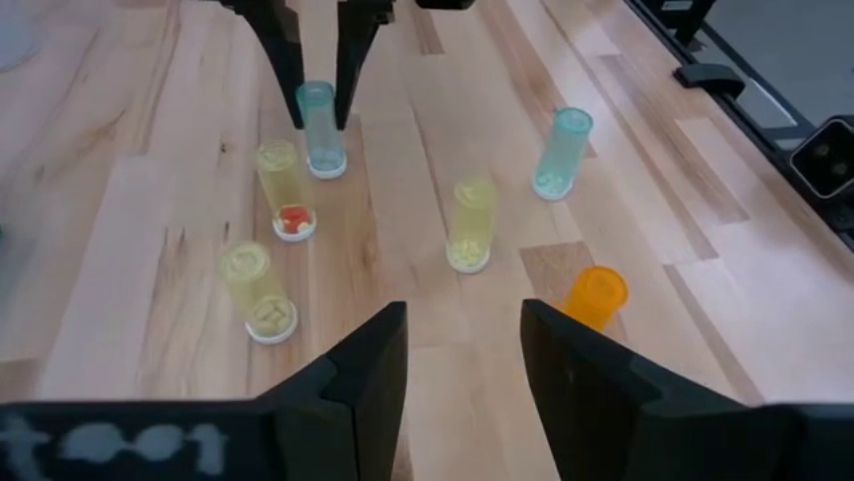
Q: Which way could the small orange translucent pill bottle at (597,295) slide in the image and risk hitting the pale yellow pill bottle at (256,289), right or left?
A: left
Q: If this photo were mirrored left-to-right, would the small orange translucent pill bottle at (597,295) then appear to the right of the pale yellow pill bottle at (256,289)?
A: no
